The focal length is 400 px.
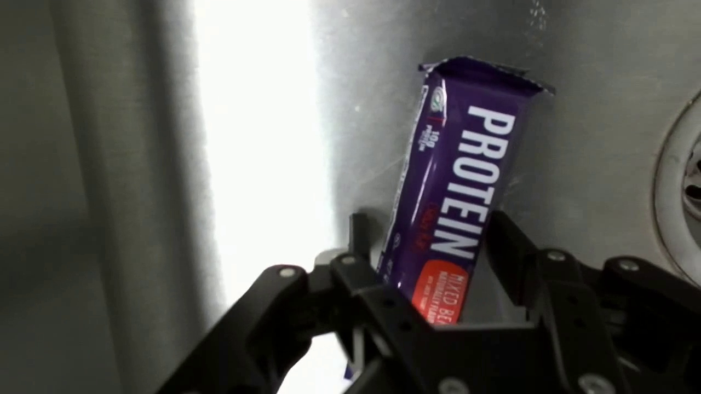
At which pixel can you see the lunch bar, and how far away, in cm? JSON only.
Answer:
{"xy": [465, 158], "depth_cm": 13.7}

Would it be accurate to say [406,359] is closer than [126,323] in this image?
Yes

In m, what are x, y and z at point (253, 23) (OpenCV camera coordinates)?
(-0.041, -0.069, 0.163)

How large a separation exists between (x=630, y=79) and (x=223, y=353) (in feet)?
0.572

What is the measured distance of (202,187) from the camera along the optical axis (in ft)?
0.575

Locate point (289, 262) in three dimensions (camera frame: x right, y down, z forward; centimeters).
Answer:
(-2.9, 3.2, 18.0)

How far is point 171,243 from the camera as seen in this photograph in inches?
6.87

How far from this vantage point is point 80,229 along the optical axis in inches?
5.80

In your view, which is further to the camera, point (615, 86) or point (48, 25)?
point (615, 86)

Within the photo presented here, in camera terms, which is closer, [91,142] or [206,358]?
[206,358]

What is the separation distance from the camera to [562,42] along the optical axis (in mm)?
157

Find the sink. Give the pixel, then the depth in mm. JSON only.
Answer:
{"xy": [591, 175], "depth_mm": 166}

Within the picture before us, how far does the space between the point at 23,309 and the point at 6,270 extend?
1.4 centimetres

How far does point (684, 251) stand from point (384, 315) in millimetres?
157

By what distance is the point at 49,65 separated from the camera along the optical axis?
13.8 cm

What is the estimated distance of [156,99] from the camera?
166mm

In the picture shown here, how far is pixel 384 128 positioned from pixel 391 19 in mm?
43

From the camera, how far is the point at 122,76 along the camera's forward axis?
0.519ft

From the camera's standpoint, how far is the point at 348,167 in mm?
171
